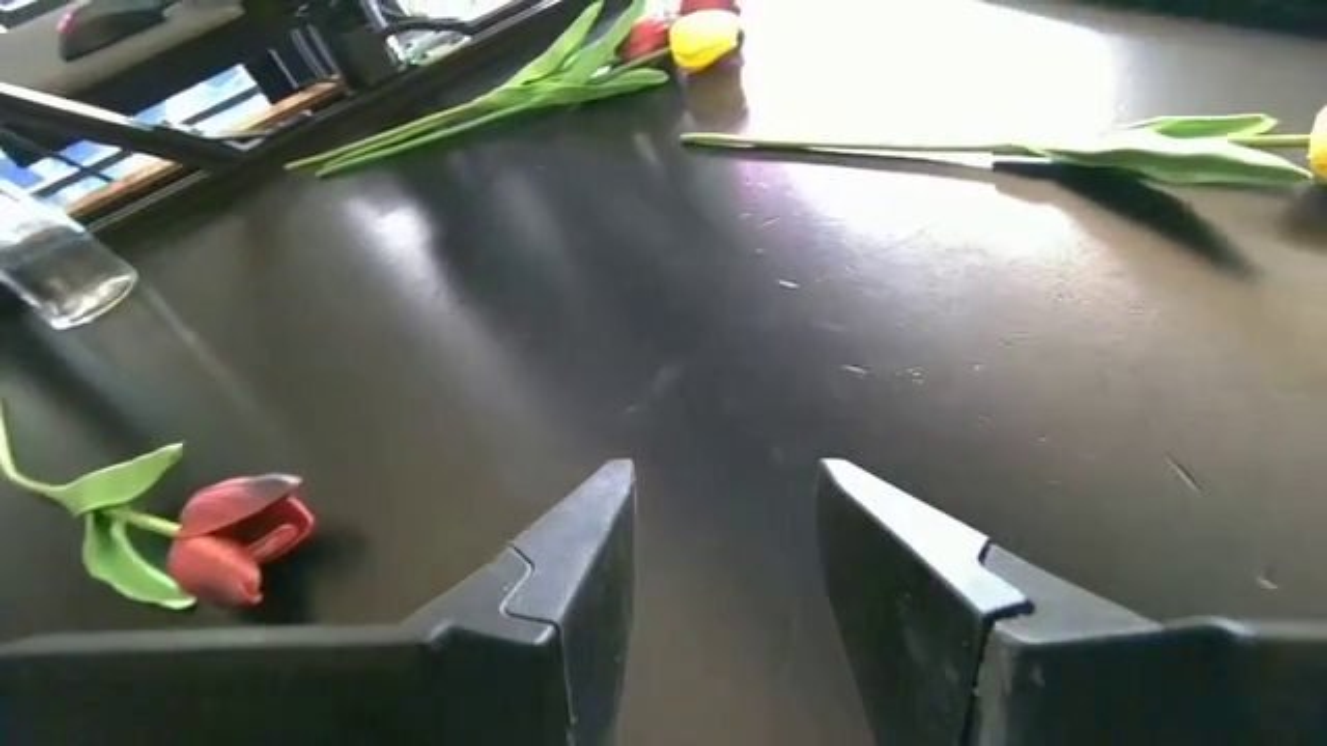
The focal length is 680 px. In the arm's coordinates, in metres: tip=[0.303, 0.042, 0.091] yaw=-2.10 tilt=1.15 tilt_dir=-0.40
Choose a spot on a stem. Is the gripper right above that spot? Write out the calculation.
Stem: at (139, 519)
Spot straight below the gripper: (825, 698)
Error right in the image: about -0.260 m
Error up in the image: about 0.083 m
Image right, in the arm's axes = (cos(yaw), sin(yaw)) = (cos(-2.10), sin(-2.10)) = (-0.505, -0.863)
Image up, in the arm's axes = (-sin(yaw), cos(yaw)) = (0.863, -0.505)
Move = error right * image right + error up * image up = -0.260 * (-0.505, -0.863) + 0.083 * (0.863, -0.505) = (0.203, 0.182) m
New position = tip + move = (0.303, 0.042) + (0.203, 0.182) = (0.506, 0.224) m
Distance to move = sqrt(0.203^2 + 0.182^2) = 0.273 m
Lined up (within 0.02 m)? 0.273 >= 0.02, so no
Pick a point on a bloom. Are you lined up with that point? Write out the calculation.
Bloom: at (245, 519)
Spot straight below the gripper: (825, 698)
Error right in the image: about -0.194 m
Error up in the image: about 0.068 m
Image right, in the arm's axes = (cos(yaw), sin(yaw)) = (cos(-2.10), sin(-2.10)) = (-0.505, -0.863)
Image up, in the arm's axes = (-sin(yaw), cos(yaw)) = (0.863, -0.505)
Move = error right * image right + error up * image up = -0.194 * (-0.505, -0.863) + 0.068 * (0.863, -0.505) = (0.157, 0.133) m
New position = tip + move = (0.303, 0.042) + (0.157, 0.133) = (0.460, 0.175) m
Distance to move = sqrt(0.157^2 + 0.133^2) = 0.206 m
Lined up (within 0.02 m)? 0.206 >= 0.02, so no
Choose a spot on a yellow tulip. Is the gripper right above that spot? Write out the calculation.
Yellow tulip: at (708, 30)
Spot straight below the gripper: (825, 698)
Error right in the image: about -0.013 m
Error up in the image: about 0.429 m
Image right, in the arm's axes = (cos(yaw), sin(yaw)) = (cos(-2.10), sin(-2.10)) = (-0.505, -0.863)
Image up, in the arm's axes = (-sin(yaw), cos(yaw)) = (0.863, -0.505)
Move = error right * image right + error up * image up = -0.013 * (-0.505, -0.863) + 0.429 * (0.863, -0.505) = (0.377, -0.205) m
New position = tip + move = (0.303, 0.042) + (0.377, -0.205) = (0.680, -0.163) m
Distance to move = sqrt(0.377^2 + (-0.205)^2) = 0.429 m
Lined up (within 0.02 m)? 0.429 >= 0.02, so no
